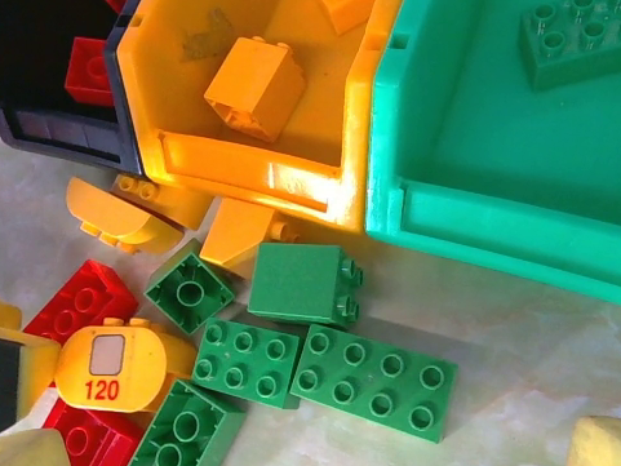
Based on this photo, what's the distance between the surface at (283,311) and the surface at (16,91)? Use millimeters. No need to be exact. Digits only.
222
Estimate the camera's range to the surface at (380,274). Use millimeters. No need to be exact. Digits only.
236
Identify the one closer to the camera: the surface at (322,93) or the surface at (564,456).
surface at (564,456)
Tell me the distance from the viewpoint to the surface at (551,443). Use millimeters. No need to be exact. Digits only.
191
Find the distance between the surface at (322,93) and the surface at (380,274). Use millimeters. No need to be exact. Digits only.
106
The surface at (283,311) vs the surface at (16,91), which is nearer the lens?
surface at (283,311)
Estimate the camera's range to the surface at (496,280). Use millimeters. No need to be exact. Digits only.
218
